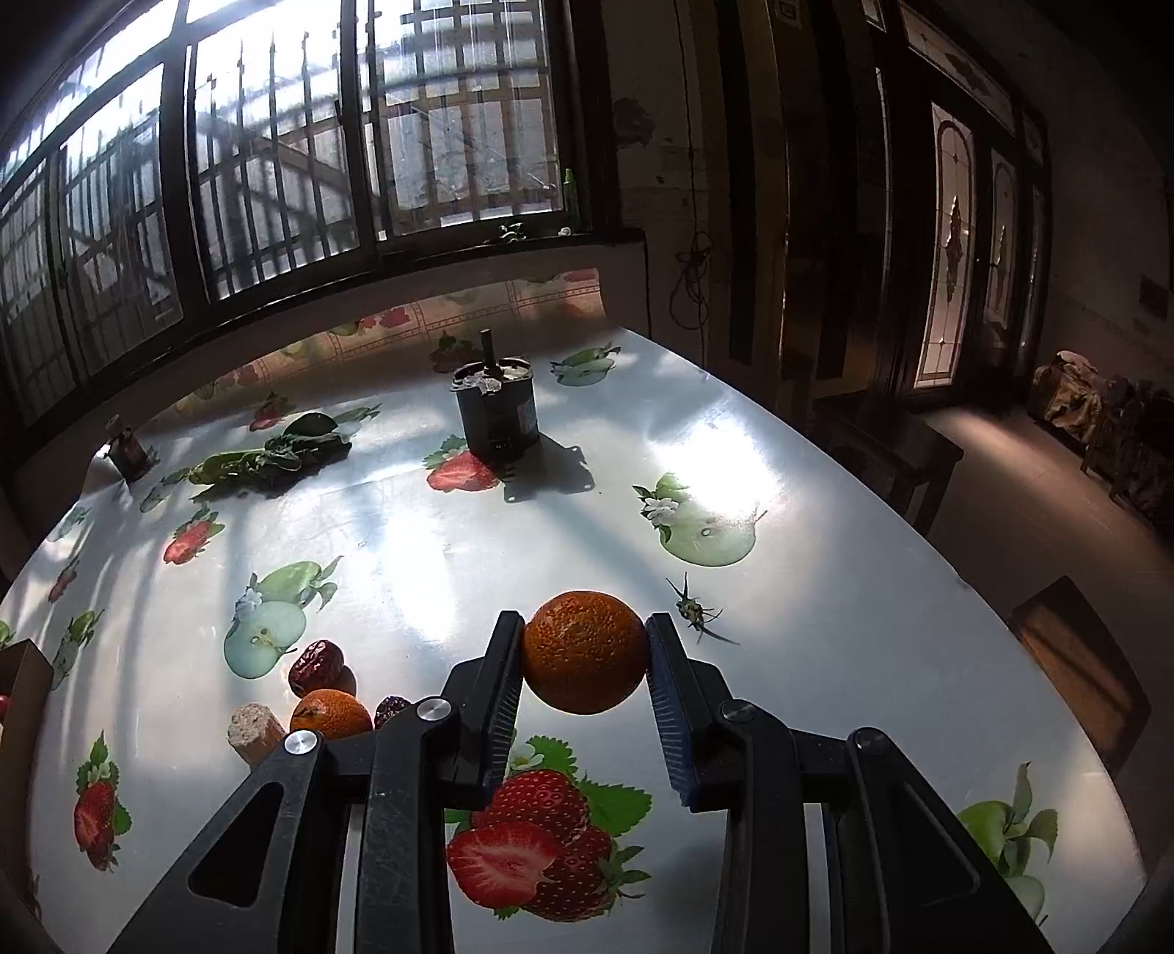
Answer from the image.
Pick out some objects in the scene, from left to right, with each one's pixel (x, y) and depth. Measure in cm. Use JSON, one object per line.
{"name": "beige cylindrical piece", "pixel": [254, 731], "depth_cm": 13.3}
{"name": "dark red dried date", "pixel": [321, 665], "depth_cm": 16.7}
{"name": "dark red dried date", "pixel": [391, 705], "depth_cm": 15.2}
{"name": "green bottle", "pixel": [570, 194], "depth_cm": 105.5}
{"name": "wooden stool", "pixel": [857, 428], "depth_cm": 91.6}

